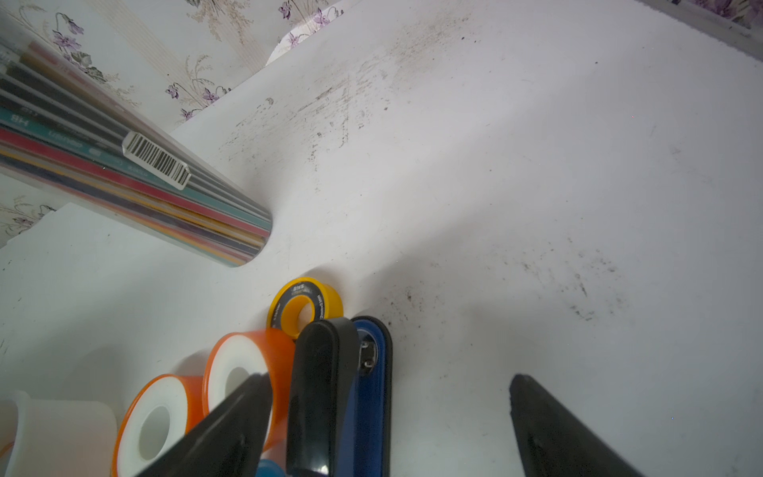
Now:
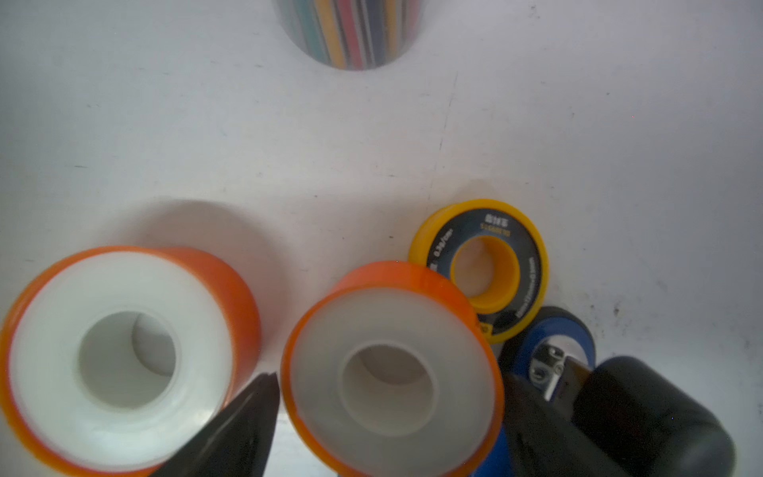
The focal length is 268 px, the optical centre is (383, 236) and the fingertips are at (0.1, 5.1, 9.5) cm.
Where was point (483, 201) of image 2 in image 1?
[291, 282]
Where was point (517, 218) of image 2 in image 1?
[308, 280]
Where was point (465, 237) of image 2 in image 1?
[285, 303]
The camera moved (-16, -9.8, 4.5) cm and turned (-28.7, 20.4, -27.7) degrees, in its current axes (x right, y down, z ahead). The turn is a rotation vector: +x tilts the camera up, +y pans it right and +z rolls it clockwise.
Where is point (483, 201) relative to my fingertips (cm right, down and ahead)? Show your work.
In image 1: (291, 282)
Lens distortion: small
Without the rotation = (291, 282) rotated by (28.7, -20.4, 27.7) degrees = (171, 46)
Shift in x = 171 - 483 = -312 px
Pixels from centre = 171 - 383 = -212 px
Depth = (focal length × move right - pixels from centre × move ahead) / shift = (268 × (-16) - (-212) × 4.5) / (-312) = (-4288 - (-954)) / (-312) = -3334 / (-312) = 10.7 cm
Right of the camera = (x - centre x) × depth / focal length = (483 - 383) × 10.7 / 268 = 4.0 cm
Down from the camera = (y - centre y) × depth / focal length = (201 - 236) × 10.7 / 268 = -1.4 cm
From the fingertips = (right, down, depth) - fingertips = (4.0, -1.4, 10.7) - (0.1, 5.1, 9.5) = (3.9, -6.5, 1.2) cm
Between the fingers? no
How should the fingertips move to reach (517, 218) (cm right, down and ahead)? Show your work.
In image 1: (308, 280)
Lens distortion: small
Without the rotation = (308, 280) rotated by (28.7, -20.4, 27.7) degrees = (198, 58)
Shift in x = 198 - 517 = -319 px
Pixels from centre = 198 - 383 = -185 px
Depth = (focal length × move right - pixels from centre × move ahead) / shift = (268 × (-16) - (-185) × 4.5) / (-319) = (-4288 - (-832.5)) / (-319) = -3455.5 / (-319) = 10.8 cm
Right of the camera = (x - centre x) × depth / focal length = (517 - 383) × 10.8 / 268 = 5.4 cm
Down from the camera = (y - centre y) × depth / focal length = (218 - 236) × 10.8 / 268 = -0.7 cm
From the fingertips = (right, down, depth) - fingertips = (5.4, -0.7, 10.8) - (0.1, 5.1, 9.5) = (5.3, -5.8, 1.3) cm
Between the fingers? no
